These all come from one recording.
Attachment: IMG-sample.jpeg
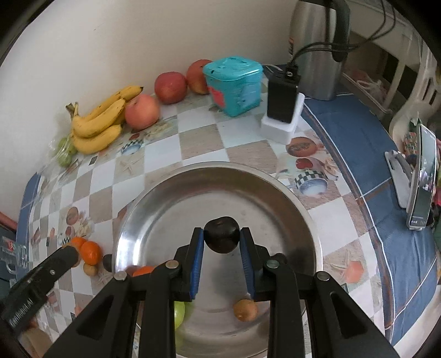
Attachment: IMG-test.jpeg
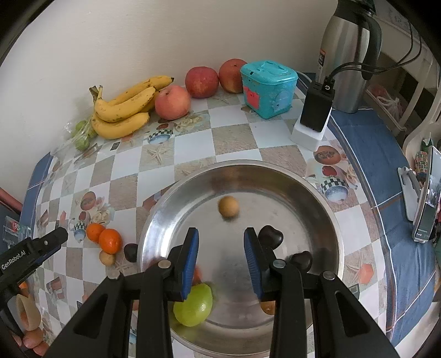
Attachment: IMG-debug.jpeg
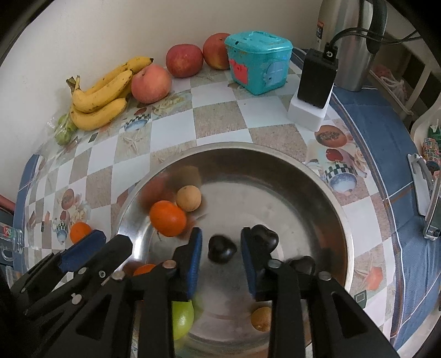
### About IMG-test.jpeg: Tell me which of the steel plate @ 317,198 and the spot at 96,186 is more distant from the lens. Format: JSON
{"result": "spot at 96,186"}

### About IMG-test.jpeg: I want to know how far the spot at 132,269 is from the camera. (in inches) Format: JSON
{"result_in": 7.6}

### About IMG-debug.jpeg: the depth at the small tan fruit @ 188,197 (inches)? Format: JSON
{"result_in": 6.2}

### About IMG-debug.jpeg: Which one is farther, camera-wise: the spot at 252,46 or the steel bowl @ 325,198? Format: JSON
{"result": "spot at 252,46"}

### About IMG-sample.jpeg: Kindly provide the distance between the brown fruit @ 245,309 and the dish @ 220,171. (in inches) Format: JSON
{"result_in": 6.0}

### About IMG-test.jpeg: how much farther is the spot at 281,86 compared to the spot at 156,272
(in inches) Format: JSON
{"result_in": 5.5}

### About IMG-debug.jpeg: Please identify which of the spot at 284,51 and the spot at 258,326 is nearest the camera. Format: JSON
{"result": "spot at 258,326"}

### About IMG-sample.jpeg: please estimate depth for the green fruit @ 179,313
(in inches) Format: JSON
{"result_in": 5.4}

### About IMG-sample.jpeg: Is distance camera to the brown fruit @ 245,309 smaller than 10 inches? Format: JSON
{"result": true}

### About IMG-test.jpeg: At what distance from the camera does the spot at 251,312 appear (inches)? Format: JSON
{"result_in": 6.0}

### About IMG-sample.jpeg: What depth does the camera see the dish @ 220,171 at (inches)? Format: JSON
{"result_in": 7.7}

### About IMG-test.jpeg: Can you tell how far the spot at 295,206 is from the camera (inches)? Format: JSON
{"result_in": 7.6}

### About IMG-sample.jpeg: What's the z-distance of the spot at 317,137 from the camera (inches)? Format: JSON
{"result_in": 9.0}

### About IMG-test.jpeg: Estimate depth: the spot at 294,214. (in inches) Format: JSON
{"result_in": 7.6}

